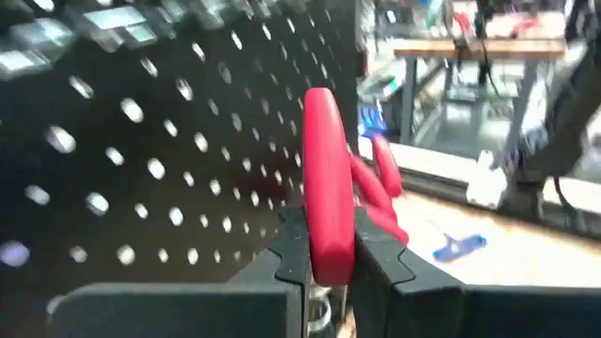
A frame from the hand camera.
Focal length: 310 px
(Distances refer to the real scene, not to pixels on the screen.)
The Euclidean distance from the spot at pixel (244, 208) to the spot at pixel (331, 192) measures 4.2 inches.
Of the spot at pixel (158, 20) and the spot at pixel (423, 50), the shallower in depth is the spot at pixel (158, 20).
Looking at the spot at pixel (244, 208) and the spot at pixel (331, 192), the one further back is the spot at pixel (244, 208).
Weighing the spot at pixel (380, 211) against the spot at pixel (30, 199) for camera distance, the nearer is the spot at pixel (30, 199).
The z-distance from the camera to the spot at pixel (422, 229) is 21.6 inches.
